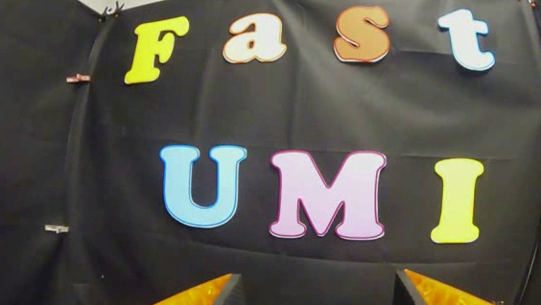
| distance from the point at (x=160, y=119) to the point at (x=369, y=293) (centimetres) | 99 |
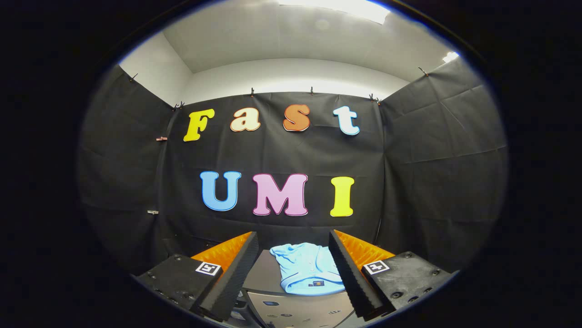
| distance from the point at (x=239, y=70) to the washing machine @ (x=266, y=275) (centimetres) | 214 |
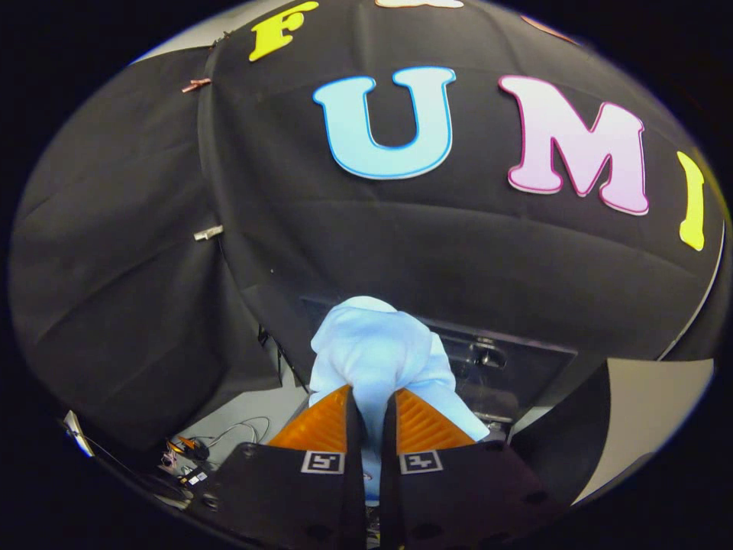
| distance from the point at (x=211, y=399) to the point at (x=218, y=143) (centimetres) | 146 |
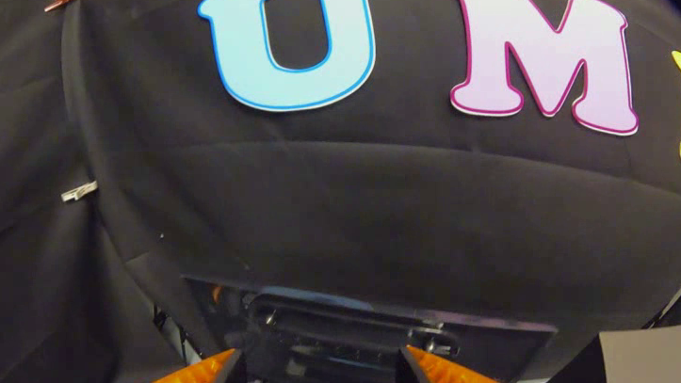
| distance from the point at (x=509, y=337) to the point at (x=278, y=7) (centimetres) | 60 |
